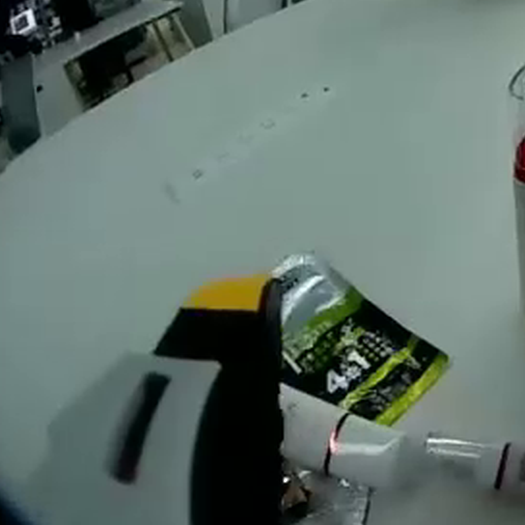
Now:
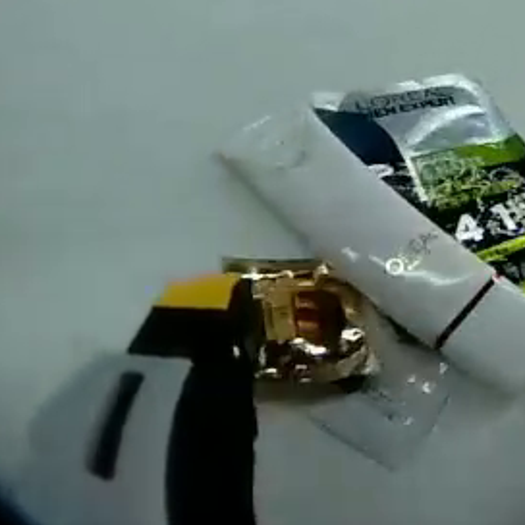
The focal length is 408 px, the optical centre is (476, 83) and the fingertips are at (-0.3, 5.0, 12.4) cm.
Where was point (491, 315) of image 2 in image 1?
[348, 447]
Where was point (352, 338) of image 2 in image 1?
[286, 481]
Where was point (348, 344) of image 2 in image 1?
[285, 485]
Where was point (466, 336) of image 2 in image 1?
[337, 465]
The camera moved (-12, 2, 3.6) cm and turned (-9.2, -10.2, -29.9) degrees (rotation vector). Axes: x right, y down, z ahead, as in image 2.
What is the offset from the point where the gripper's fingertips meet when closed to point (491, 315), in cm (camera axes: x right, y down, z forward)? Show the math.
Match in image 1: (348, 447)
Lens distortion: too large to triangulate
Depth by eye ~ 13.9 cm
Right of the camera ~ 0.6 cm
Down from the camera ~ 8.9 cm
Offset = (right, down, depth) - fingertips = (0.6, 8.9, 13.9) - (-0.3, 5.0, 12.4) = (0.9, 3.9, 1.5) cm
Between the fingers? no
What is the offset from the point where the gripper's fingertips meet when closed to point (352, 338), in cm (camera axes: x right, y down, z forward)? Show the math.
Match in image 1: (286, 481)
Lens distortion: too large to triangulate
Depth by eye ~ 13.3 cm
Right of the camera ~ -4.9 cm
Down from the camera ~ 10.1 cm
Offset = (right, down, depth) - fingertips = (-4.9, 10.1, 13.3) - (-0.3, 5.0, 12.4) = (-4.6, 5.1, 0.9) cm
Between the fingers? no
